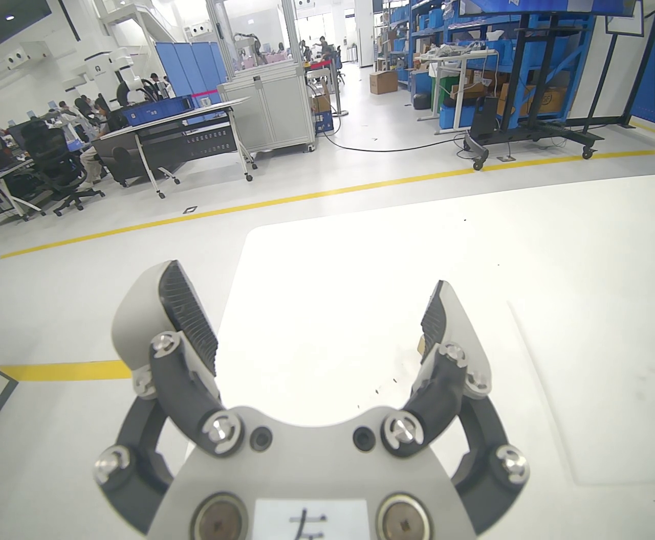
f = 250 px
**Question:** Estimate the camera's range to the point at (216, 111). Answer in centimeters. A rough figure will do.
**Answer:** Roughly 223 cm.

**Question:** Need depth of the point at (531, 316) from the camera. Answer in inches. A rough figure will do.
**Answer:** Roughly 11 in.

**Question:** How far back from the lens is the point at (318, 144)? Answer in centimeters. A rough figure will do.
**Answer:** Roughly 308 cm.

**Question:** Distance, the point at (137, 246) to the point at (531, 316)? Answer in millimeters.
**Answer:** Roughly 2449 mm.

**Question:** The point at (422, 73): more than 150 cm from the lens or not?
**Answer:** Yes.

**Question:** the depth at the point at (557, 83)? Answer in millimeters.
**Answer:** Roughly 2125 mm.

